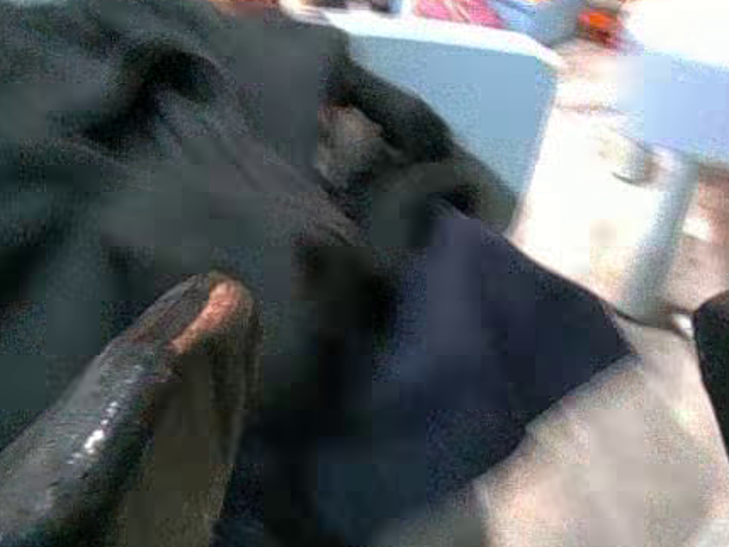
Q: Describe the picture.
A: A blurry close view shows dark fabric filling much of the frame, with a shiny black gripper finger at the lower left and light blue and white objects behind.
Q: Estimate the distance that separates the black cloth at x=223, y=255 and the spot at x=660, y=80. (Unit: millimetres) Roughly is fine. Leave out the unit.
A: 175
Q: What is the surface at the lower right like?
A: Pale, whitish-beige surface
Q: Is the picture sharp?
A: No, it's blurry
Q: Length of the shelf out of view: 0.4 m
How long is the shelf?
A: 0.4 m
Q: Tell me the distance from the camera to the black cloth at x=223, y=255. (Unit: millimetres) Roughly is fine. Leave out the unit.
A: 255
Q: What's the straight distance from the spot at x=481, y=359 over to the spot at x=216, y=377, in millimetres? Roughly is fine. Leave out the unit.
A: 203
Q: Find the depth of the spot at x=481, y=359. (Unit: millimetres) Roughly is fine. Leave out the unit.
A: 276
